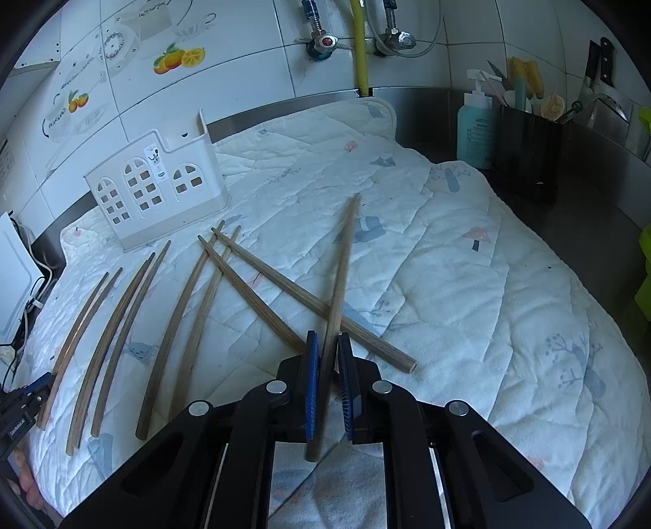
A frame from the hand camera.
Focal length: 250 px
Which is more close to camera, the quilt seen at (x=508, y=309) or the holder seen at (x=154, y=191)? Answer: the quilt
In this photo, does the spot at (x=211, y=311) lie less than 300 mm from the point the shot was taken from? Return a boolean. Answer: true
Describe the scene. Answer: A black two-jaw gripper reaches over a pale quilted cover with thin brown sticks scattered on it, next to a white basket. Behind it are a pump bottle, kitchen utensils and a white tiled wall with fruit pictures and pipe fittings.
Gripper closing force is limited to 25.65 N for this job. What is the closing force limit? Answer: 25.65 N
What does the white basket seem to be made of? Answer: Plastic
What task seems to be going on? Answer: Picking up thin sticks
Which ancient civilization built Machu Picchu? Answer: The Inca civilization built Machu Picchu in the 15th century.
